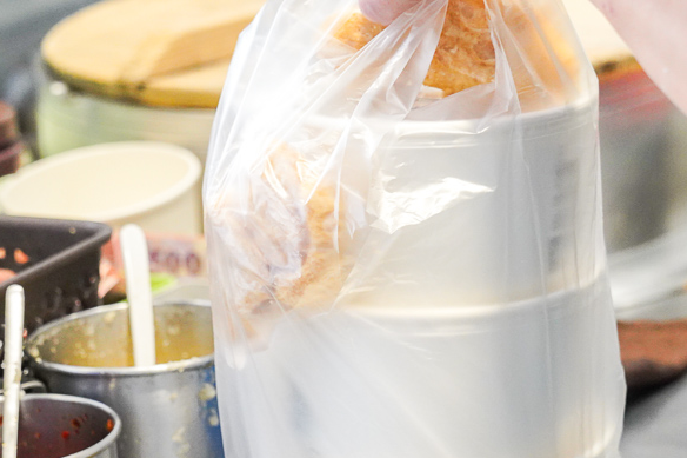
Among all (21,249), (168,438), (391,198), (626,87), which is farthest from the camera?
(626,87)

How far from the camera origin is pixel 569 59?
28.8 inches

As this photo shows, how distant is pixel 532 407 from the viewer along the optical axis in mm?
713

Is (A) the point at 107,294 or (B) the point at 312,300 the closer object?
(B) the point at 312,300

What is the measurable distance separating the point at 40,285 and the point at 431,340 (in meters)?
0.36

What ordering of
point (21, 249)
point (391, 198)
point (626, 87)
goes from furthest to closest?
1. point (626, 87)
2. point (21, 249)
3. point (391, 198)

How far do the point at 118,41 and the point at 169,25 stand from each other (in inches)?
2.6

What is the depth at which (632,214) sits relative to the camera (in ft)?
4.51

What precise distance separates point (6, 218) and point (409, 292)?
17.2 inches

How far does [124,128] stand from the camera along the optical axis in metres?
1.41

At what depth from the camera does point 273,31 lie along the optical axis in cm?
76

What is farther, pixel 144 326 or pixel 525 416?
pixel 144 326

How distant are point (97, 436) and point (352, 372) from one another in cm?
20

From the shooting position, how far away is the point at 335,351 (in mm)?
692

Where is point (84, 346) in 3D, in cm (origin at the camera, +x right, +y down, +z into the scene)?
(-19, 9, 91)

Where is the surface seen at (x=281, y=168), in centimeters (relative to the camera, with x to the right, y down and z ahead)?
(-3, -3, 69)

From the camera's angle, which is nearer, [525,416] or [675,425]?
[525,416]

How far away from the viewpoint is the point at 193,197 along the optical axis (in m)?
1.31

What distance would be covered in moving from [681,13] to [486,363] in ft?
0.91

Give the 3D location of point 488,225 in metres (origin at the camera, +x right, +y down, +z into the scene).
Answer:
(0.08, 0.00, 0.68)

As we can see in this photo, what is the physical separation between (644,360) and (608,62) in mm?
319

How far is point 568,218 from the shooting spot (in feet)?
2.34

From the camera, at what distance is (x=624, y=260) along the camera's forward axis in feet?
4.54
